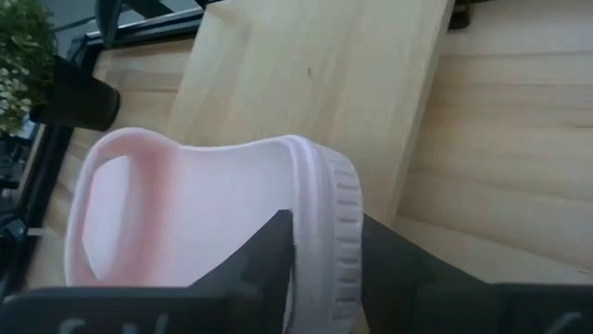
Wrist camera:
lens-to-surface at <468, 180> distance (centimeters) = 16.1
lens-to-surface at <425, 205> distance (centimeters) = 17.0
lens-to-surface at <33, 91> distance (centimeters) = 30.5
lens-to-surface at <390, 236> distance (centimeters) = 8.3
